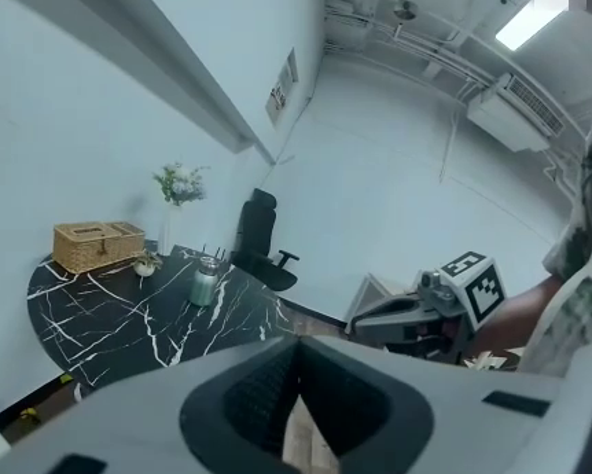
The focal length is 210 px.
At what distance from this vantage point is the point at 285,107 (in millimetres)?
1803

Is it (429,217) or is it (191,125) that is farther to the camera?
(429,217)

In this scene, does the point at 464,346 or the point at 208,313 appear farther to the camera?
the point at 208,313

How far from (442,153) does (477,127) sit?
0.739 meters

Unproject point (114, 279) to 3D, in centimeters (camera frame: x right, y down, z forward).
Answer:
(-52.2, 12.7, 48.3)

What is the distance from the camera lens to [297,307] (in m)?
2.425

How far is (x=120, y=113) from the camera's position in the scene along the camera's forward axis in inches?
21.48

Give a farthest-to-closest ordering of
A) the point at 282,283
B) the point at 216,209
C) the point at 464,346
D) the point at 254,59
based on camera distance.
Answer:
the point at 282,283 → the point at 216,209 → the point at 254,59 → the point at 464,346

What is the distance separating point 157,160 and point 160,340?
0.823 metres

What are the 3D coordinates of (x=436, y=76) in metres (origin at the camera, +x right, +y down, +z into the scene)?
(1.770, -2.016, 1.908)

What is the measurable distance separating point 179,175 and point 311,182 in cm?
173.1

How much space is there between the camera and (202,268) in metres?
0.559

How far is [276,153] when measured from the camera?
2.078 meters

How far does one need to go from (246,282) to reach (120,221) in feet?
1.910

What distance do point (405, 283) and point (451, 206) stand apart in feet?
3.595

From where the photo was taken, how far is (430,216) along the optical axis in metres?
2.205

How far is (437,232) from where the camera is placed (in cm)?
221.1

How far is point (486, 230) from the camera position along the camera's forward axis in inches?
84.23

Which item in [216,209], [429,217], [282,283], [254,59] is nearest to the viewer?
[254,59]

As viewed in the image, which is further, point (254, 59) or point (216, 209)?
point (216, 209)

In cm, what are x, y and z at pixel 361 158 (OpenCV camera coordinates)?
(75.3, -89.3, 221.9)

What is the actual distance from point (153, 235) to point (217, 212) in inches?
27.74

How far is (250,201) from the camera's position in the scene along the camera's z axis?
78.92 inches
